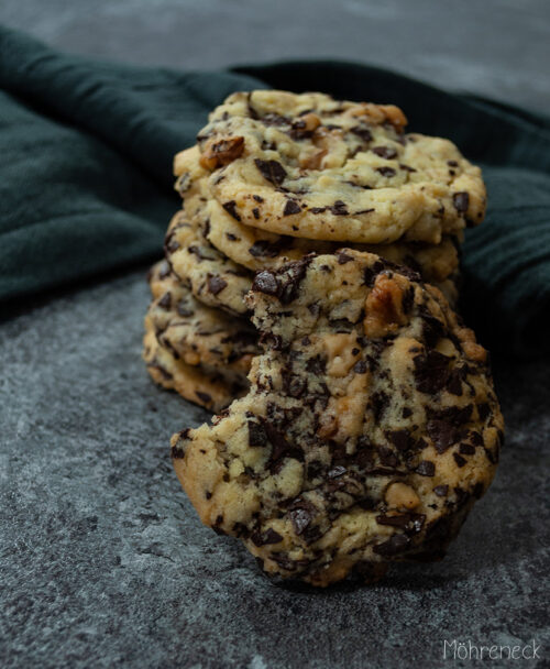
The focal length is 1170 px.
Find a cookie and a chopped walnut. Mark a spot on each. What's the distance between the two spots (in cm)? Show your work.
Cookie: pixel (347, 425), depth ~ 28.8 cm
Chopped walnut: pixel (385, 306), depth ~ 29.3 cm
Difference across the image ~ 3.1 cm
Depth difference = 29.3 - 28.8 = 0.5 cm
Total distance = sqrt(difference across the image**2 + depth difference**2) = sqrt(3.1**2 + 0.5**2) = 3.1 cm
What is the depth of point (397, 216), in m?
0.313
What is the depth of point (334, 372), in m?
0.292
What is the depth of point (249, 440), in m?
0.289
